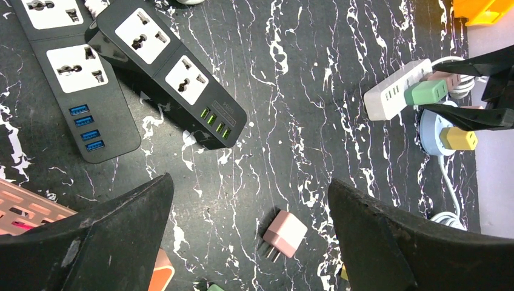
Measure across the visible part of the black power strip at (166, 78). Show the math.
True size ≈ 5.6 cm
Opposite edges: (150, 97), (191, 52)
Size in pixels = √((191 - 150)² + (97 - 52)²) = 61 px
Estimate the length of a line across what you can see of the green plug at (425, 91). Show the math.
True size ≈ 3.5 cm
Opposite edges: (424, 82), (427, 104)
Size in pixels = √((427 - 424)² + (104 - 82)²) = 22 px
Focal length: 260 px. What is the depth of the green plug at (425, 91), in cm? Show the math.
Depth = focal length · true size / size in pixels = 260 · 3.5 / 22 = 41.4 cm
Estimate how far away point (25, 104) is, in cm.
21.8
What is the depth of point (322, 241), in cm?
39.5
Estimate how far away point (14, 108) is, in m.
0.215
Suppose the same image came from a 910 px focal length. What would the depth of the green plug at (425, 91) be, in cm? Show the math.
Depth = focal length · true size / size in pixels = 910 · 3.5 / 22 = 144.8 cm
